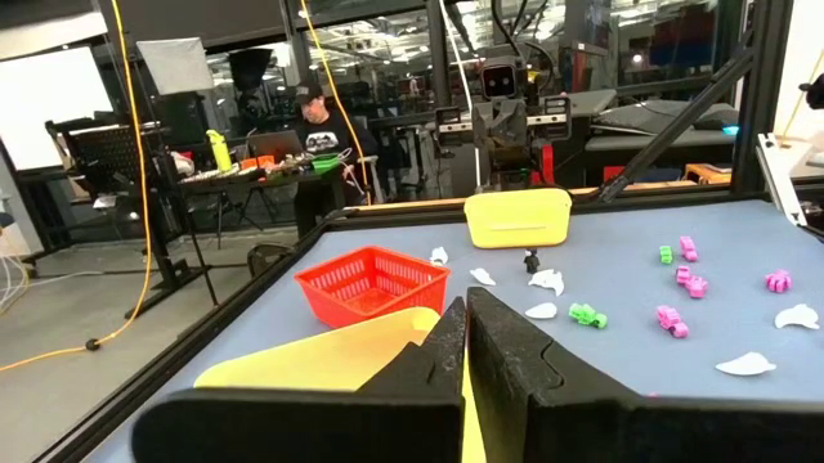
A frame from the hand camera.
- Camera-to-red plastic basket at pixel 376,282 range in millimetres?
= 543
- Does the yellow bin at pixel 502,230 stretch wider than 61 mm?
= yes
